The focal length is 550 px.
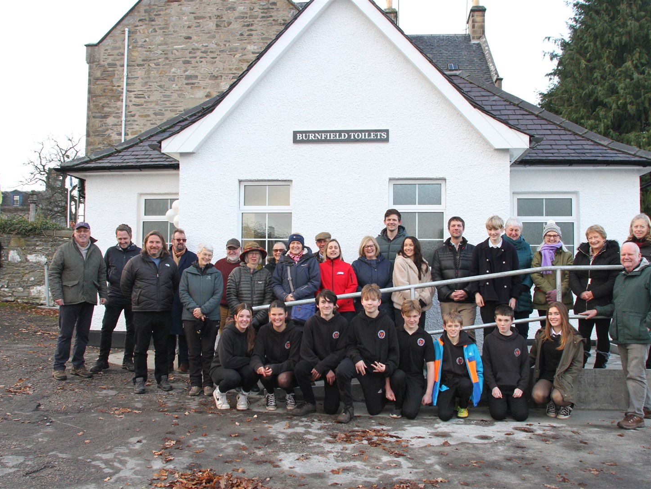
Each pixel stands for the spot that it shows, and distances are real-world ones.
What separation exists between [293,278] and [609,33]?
54.7ft

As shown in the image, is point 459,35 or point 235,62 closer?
point 235,62

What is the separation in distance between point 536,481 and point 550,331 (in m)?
2.06

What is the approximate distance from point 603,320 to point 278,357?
357 centimetres

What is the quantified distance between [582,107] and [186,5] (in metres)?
13.8

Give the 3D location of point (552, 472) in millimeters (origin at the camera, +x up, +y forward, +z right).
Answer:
(-1713, 4111, 1706)

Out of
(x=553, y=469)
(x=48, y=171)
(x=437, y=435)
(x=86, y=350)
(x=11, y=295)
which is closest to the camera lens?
(x=553, y=469)

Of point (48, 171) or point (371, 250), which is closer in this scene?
point (371, 250)

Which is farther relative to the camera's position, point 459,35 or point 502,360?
point 459,35

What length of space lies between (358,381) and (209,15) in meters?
15.9

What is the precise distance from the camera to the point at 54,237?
16.4 meters

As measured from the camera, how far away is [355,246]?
833 cm

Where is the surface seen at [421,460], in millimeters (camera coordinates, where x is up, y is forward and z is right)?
(-1697, 4300, 751)

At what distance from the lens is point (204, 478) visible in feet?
12.7

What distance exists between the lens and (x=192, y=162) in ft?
27.8

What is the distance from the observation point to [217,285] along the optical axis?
663cm

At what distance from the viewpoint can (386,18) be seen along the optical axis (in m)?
8.21

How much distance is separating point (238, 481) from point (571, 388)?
351 centimetres

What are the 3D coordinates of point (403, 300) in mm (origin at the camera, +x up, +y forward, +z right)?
(-656, 6370, 913)

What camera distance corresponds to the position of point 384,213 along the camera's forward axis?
807 cm

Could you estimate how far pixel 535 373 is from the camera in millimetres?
5741

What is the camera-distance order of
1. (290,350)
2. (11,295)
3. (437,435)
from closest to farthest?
(437,435) → (290,350) → (11,295)

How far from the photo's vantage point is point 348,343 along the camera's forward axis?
5.80 m
